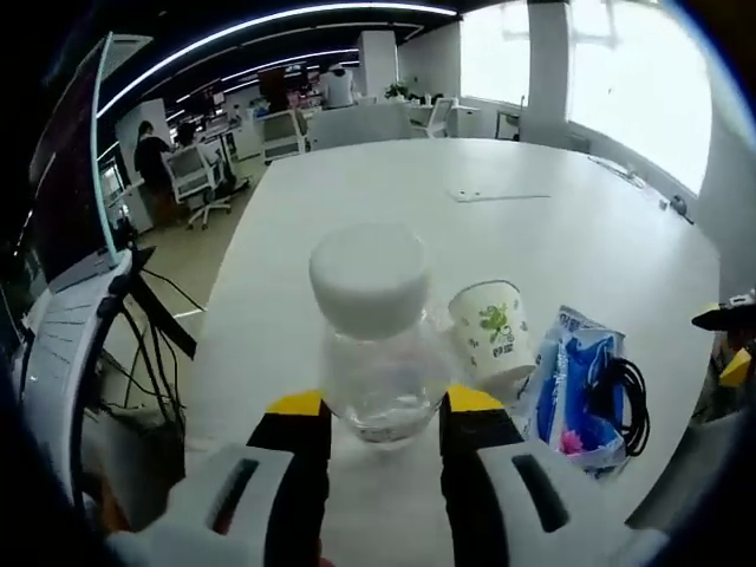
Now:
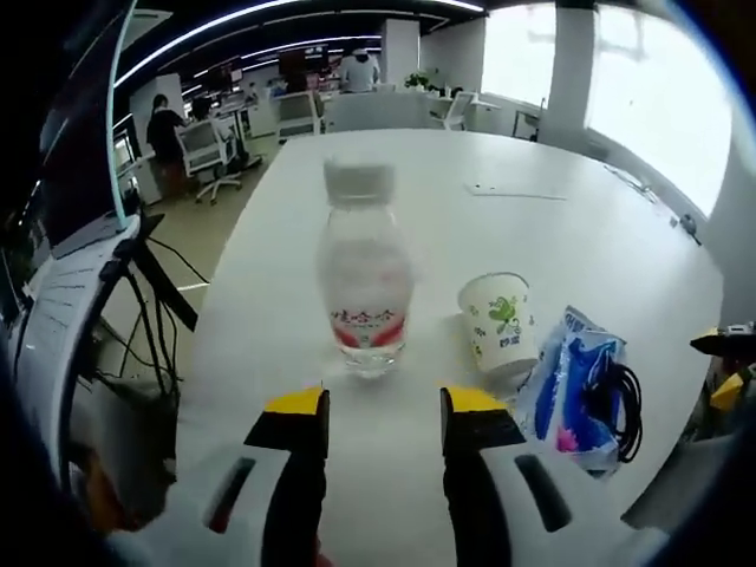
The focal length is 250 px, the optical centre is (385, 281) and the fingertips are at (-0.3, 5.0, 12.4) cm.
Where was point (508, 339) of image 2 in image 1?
[501, 348]
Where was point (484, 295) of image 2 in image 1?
[474, 305]
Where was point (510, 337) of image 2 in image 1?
[503, 345]
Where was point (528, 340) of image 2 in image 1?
[522, 347]
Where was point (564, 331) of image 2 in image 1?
[559, 332]
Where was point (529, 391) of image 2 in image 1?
[529, 396]
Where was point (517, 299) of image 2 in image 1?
[508, 306]
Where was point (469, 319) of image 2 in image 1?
[461, 330]
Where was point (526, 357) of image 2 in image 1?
[521, 364]
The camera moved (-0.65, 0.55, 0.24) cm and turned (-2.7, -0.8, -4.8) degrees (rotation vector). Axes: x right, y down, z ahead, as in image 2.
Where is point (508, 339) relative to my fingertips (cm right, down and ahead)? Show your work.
Same point in image 1: (501, 348)
Lens distortion: too large to triangulate
Depth by eye ≈ 16.9 cm
Right of the camera ≈ 9.3 cm
Down from the camera ≈ 4.4 cm
From the fingertips = (right, down, depth) - fingertips = (9.3, 4.4, 16.9) - (-0.3, 5.0, 12.4) = (9.6, -0.6, 4.5) cm
Between the fingers? no
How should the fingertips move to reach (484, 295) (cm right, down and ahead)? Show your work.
Same point in image 1: (474, 305)
Lens distortion: small
With the camera's turn undone = (474, 305) rotated by (2.7, 0.8, 4.8) degrees = (476, 301)
Shift in x = 476 - 484 = -8 px, too small to triangulate
Depth by eye ≈ 19.6 cm
Right of the camera ≈ 8.3 cm
Down from the camera ≈ 1.2 cm
From the fingertips = (right, down, depth) - fingertips = (8.3, 1.2, 19.6) - (-0.3, 5.0, 12.4) = (8.6, -3.8, 7.2) cm
Between the fingers? no
